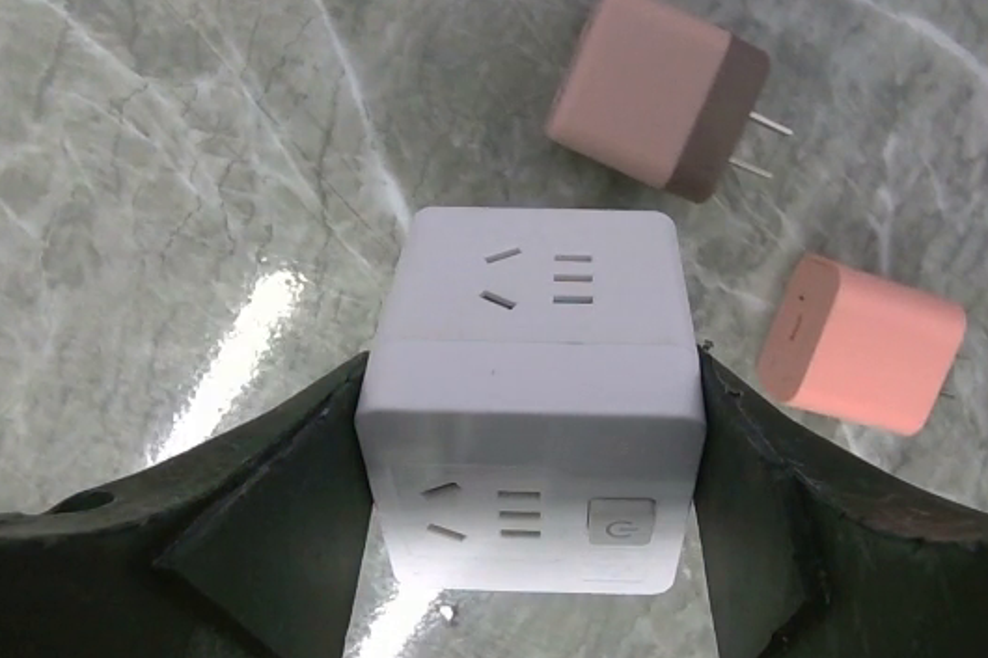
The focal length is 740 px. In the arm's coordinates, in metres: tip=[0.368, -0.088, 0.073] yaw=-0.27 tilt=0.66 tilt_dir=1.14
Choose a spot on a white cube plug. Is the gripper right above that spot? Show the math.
White cube plug: pixel (532, 409)
Spot straight below the gripper: (534, 374)
Error right in the image ≈ -0.003 m
Error up in the image ≈ 0.006 m, ignoring height (the point only appears below the landing spot because of the viewpoint)
Image right, in the arm's axes = (cos(yaw), sin(yaw)) = (cos(-0.27), sin(-0.27)) = (0.964, -0.267)
Image up, in the arm's axes = (-sin(yaw), cos(yaw)) = (0.267, 0.964)
Move = error right × image right + error up × image up = -0.003 × (0.964, -0.267) + 0.006 × (0.267, 0.964) = (-0.001, 0.007) m
Target = tip + move = (0.368, -0.088) + (-0.001, 0.007) = (0.367, -0.081) m
Length of the move = √((-0.001)² + 0.007²) = 0.007 m
Lined up (within 0.02 m)? 0.007 < 0.02, so yes
